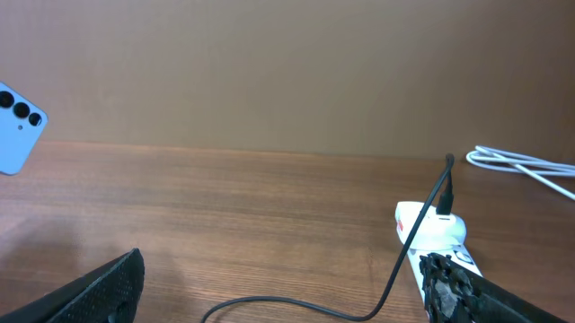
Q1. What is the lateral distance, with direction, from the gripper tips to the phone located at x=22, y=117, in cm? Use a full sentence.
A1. Measured sideways from the fingers, the position of the phone located at x=22, y=117 is 24.5 cm to the left.

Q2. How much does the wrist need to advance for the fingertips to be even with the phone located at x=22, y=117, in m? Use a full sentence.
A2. Ignoring sideways offset, the phone located at x=22, y=117 is ahead of the fingertips along the tool axis by 0.187 m.

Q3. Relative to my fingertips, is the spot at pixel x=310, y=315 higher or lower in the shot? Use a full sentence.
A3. In the shot, the spot at pixel x=310, y=315 appears lower than the fingertips.

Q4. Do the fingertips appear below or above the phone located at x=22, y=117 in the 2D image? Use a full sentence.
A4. In the 2D image, the fingertips are below the phone located at x=22, y=117.

